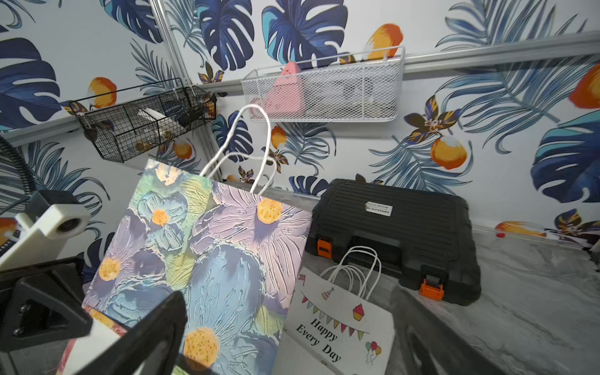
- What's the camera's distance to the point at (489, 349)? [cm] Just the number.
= 35.9
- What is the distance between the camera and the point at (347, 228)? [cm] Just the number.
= 53.7
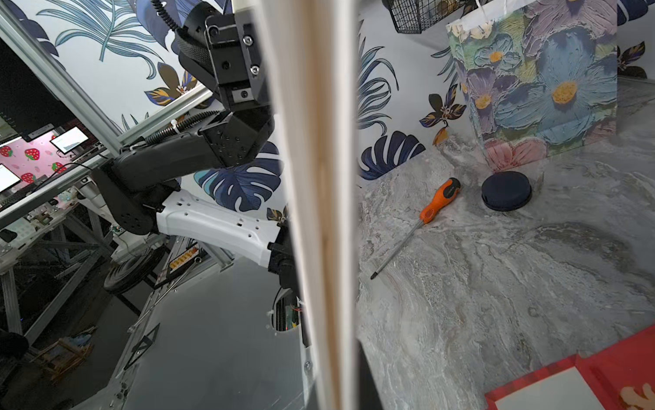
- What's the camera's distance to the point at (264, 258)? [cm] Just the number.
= 50.2
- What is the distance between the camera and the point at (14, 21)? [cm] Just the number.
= 55.5
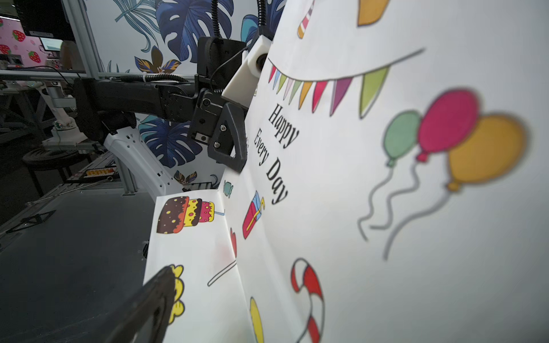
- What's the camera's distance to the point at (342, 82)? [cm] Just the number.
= 8.1
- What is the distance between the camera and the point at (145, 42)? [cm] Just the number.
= 57.4
